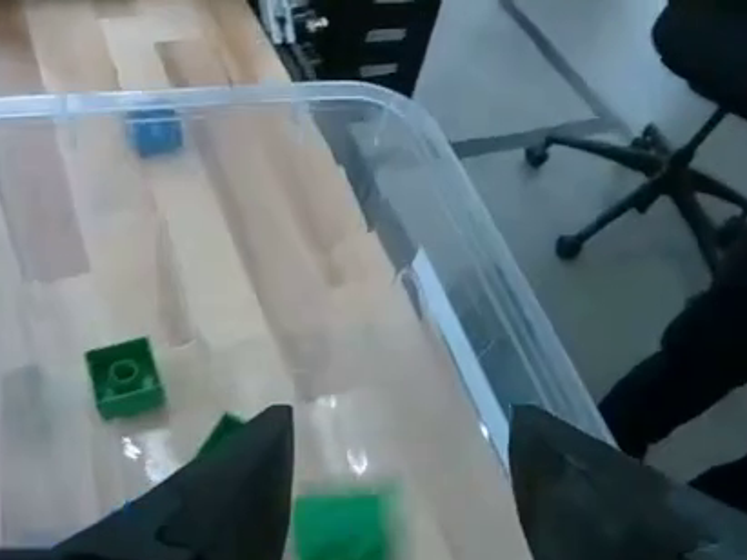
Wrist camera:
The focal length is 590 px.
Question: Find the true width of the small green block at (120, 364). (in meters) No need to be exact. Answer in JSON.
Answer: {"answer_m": 0.03}

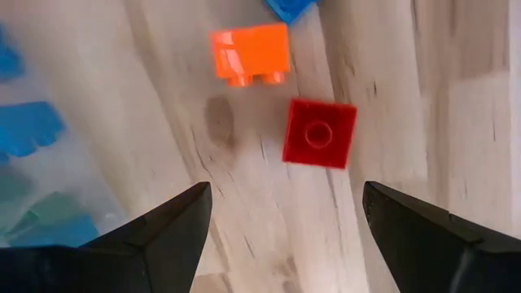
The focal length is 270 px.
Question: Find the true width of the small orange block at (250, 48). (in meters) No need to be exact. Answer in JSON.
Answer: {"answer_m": 0.02}

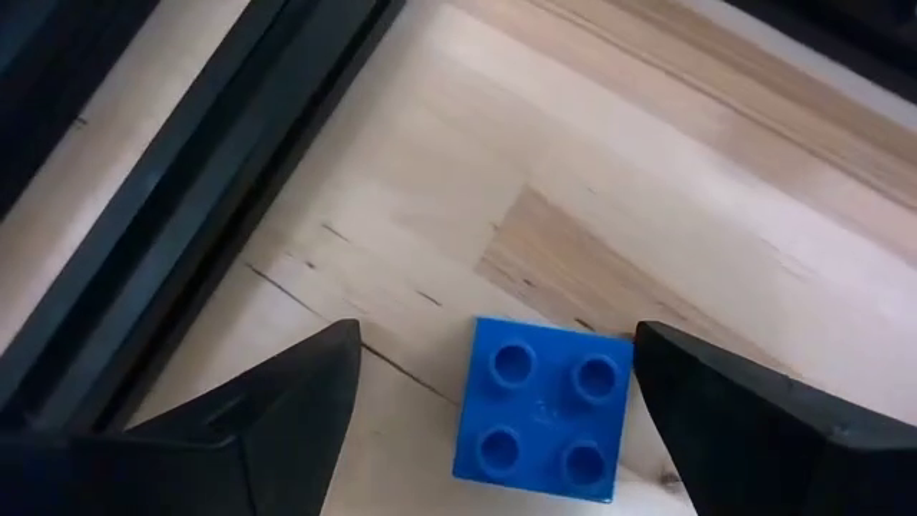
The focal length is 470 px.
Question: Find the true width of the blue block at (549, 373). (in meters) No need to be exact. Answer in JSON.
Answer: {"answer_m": 0.03}

